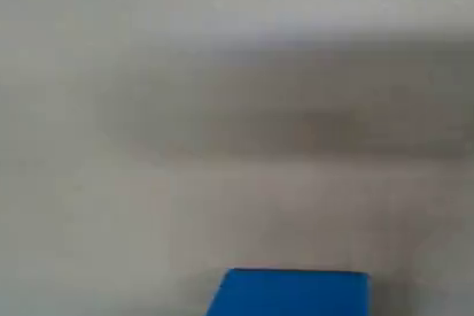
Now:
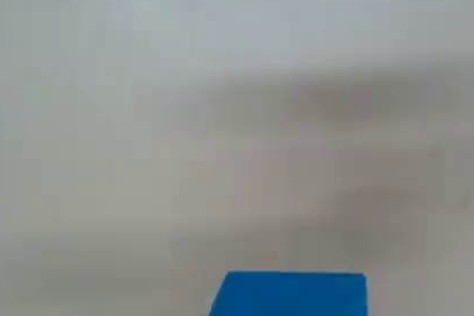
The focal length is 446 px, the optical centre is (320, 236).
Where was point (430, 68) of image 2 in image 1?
out of view
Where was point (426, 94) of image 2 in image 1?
out of view
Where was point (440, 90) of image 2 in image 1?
out of view
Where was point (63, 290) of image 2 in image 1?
out of view
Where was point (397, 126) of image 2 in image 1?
out of view
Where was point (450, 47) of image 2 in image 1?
out of view
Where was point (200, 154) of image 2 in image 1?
out of view
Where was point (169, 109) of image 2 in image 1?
out of view
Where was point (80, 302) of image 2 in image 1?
out of view
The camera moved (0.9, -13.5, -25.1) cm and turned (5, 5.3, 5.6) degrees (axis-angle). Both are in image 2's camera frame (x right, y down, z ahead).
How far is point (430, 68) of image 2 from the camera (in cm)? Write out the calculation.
Same point in image 1: out of view, so can't triangulate
Depth by eye: about 28.2 cm
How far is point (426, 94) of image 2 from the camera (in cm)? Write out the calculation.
Same point in image 1: out of view, so can't triangulate
Depth by eye: about 28.9 cm
